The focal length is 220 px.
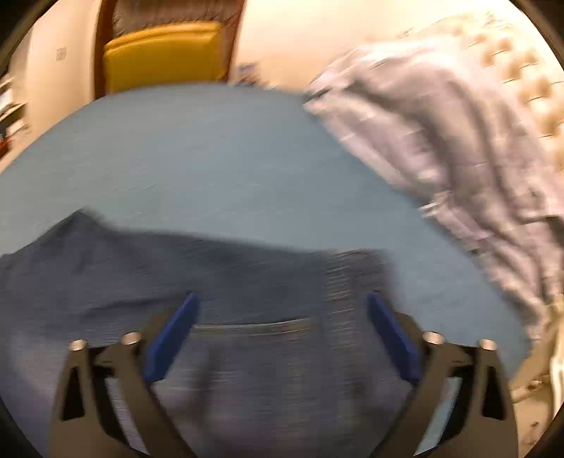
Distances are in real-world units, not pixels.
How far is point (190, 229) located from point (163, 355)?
0.673 ft

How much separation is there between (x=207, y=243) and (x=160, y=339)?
0.411ft

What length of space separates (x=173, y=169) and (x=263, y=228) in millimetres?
210

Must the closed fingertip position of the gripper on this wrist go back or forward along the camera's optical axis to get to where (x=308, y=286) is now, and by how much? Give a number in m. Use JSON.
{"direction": "forward", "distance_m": 0.047}

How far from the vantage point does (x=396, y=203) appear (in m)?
0.399

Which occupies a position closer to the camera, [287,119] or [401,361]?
[401,361]

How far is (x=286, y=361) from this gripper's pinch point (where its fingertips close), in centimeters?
5.6

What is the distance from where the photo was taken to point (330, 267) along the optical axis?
186 mm

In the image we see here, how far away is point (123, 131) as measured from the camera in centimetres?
43.9

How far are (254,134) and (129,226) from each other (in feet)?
1.262

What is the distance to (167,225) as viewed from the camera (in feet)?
0.810

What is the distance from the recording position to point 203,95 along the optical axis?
2.602 feet

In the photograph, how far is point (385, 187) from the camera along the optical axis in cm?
44.0

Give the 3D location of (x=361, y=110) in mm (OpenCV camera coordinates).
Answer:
(226, -362, 527)

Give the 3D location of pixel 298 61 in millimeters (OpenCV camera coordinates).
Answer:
(152, -1860, 1766)

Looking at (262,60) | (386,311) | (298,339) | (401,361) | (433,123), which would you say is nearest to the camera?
(401,361)

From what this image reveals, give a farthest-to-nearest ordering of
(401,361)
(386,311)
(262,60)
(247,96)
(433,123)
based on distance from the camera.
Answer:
(262,60), (247,96), (433,123), (386,311), (401,361)

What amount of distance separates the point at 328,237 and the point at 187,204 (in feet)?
0.657

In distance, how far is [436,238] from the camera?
349mm

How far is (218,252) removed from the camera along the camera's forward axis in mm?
183

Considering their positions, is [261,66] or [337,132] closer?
[337,132]

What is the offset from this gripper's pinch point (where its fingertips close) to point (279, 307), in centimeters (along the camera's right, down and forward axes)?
(-0.5, 2.0, 3.5)

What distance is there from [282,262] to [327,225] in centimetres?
13.7

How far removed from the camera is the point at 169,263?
6.61 inches

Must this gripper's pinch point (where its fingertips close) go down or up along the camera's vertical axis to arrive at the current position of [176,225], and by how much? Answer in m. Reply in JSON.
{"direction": "up", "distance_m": 0.048}

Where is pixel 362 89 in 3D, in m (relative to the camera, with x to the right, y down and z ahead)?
(0.241, -0.447, 0.525)
